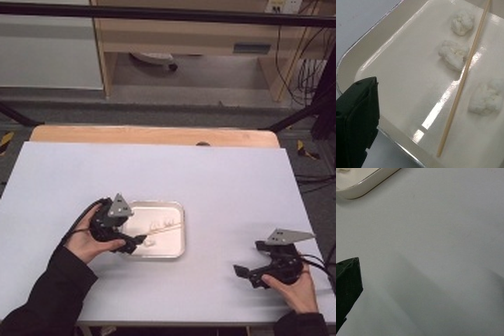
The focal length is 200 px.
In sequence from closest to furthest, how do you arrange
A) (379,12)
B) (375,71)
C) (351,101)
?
(351,101) → (375,71) → (379,12)

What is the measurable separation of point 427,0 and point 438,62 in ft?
0.23

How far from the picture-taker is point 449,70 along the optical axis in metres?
0.16

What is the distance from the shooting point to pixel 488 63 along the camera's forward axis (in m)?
0.16

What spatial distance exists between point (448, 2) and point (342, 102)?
0.16 meters

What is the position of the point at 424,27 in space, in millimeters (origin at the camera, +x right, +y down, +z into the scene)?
(4, -52, 181)

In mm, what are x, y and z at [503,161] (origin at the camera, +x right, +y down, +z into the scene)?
(55, 51, 129)

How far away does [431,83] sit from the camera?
157mm

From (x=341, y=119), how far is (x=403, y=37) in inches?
4.95

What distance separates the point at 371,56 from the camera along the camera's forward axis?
0.563 feet

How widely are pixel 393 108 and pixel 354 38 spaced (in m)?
0.08

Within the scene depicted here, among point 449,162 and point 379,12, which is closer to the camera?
point 449,162

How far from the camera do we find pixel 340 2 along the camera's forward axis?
207 mm

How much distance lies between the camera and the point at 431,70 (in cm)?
16.2

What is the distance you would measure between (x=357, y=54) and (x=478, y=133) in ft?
0.37

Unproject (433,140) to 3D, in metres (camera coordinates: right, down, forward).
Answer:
(0.010, 0.039, 0.139)

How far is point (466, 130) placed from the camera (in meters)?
0.14

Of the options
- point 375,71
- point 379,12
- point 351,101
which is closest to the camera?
point 351,101

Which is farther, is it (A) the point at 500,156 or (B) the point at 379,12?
(B) the point at 379,12

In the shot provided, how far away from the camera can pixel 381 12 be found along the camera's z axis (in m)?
0.20

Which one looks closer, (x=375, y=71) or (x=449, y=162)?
(x=449, y=162)

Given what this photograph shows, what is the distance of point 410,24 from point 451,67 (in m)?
0.06

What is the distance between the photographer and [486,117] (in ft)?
0.47
